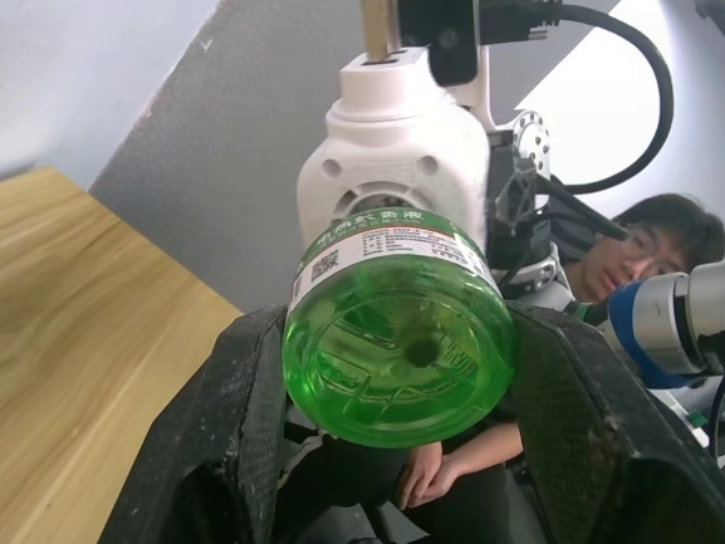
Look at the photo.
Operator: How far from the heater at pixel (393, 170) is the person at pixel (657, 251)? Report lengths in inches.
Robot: 35.9 in
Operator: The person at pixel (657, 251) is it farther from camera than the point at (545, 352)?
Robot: Yes
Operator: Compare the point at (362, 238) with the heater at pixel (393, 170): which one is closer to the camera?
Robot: The point at (362, 238)
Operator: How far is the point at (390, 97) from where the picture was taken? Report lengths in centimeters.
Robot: 12.6 cm
